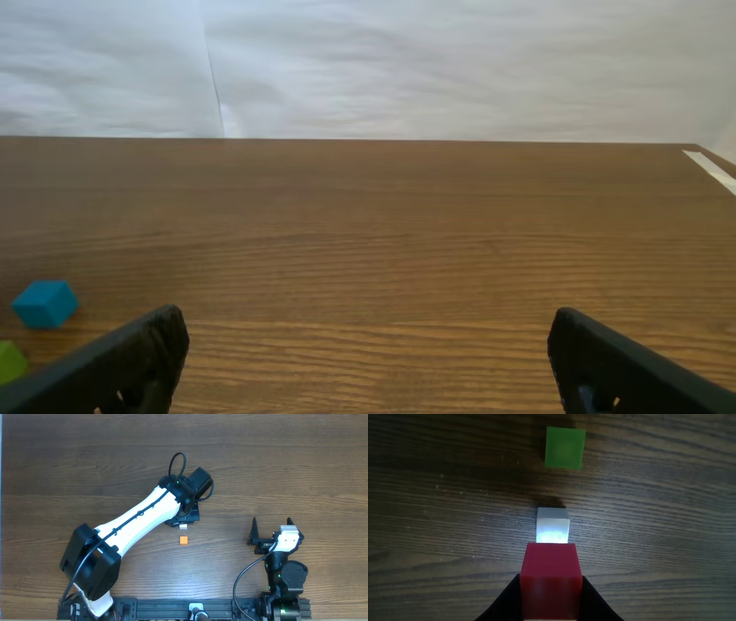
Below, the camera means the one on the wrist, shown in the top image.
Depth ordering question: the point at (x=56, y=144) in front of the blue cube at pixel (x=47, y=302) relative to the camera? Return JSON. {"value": false}
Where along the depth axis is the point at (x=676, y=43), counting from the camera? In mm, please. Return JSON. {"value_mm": 550}
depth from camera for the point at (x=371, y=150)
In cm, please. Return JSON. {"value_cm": 60.2}
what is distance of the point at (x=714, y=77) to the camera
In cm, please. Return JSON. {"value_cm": 58.0}
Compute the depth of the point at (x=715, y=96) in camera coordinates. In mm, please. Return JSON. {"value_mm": 599}
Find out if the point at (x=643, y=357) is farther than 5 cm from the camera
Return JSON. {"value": true}
